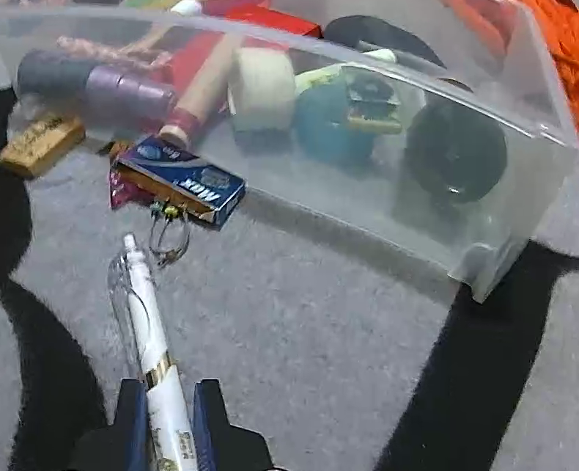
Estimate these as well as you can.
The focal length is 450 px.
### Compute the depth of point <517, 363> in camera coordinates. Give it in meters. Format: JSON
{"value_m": 0.150}

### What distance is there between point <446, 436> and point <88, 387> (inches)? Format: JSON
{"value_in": 4.6}

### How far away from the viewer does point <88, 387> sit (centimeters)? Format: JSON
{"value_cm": 12.4}

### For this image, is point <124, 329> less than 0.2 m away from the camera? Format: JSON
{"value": true}

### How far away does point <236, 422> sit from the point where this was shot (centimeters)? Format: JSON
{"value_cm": 12.5}

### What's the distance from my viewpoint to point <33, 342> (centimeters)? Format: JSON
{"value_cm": 13.0}

